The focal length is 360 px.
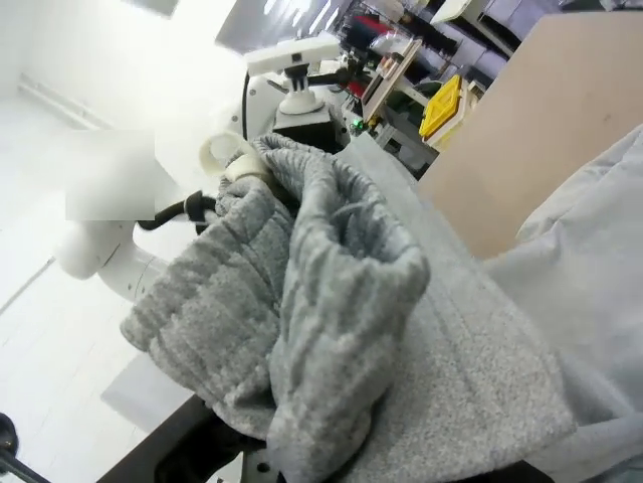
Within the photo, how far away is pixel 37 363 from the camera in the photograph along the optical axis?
2.248m

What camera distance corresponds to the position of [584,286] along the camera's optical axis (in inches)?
9.69

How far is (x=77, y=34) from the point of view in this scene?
3371mm

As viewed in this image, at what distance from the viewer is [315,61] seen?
0.899 feet

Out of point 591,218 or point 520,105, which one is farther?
point 520,105

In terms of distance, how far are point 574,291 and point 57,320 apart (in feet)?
11.611

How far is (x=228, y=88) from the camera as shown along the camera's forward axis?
12.627 ft

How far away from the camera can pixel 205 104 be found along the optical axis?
3955 mm

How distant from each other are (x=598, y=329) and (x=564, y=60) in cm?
42.0

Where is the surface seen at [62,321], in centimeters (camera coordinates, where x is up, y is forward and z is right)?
(-62.8, 262.5, -231.3)

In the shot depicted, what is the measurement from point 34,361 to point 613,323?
134.35 inches

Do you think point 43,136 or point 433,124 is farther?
point 43,136

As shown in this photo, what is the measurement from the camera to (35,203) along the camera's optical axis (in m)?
3.086

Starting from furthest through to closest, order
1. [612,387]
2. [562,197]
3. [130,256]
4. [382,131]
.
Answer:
[382,131], [130,256], [562,197], [612,387]

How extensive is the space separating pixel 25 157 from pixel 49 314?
2.205 metres

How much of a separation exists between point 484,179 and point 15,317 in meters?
3.539

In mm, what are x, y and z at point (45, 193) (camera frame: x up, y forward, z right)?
(649, 3243, -3129)

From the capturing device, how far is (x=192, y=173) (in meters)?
4.441

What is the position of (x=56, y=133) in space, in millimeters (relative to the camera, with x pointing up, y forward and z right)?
(1581, 3781, -3564)

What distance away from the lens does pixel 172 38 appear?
11.481 feet

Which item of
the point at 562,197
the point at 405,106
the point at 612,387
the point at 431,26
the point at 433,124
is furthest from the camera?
the point at 431,26

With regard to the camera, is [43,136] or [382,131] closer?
[382,131]

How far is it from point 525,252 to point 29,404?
3.231 m
